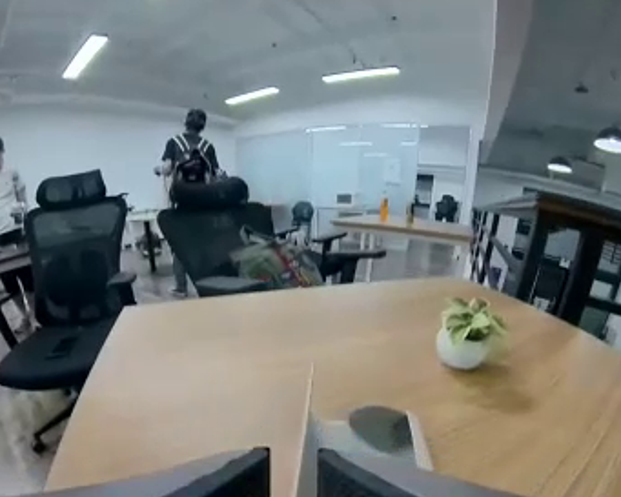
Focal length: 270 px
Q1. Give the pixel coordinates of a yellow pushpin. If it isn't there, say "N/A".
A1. N/A

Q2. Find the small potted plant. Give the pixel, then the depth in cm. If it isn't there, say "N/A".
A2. column 463, row 334, 26.8 centimetres

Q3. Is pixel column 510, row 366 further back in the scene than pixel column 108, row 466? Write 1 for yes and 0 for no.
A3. 1

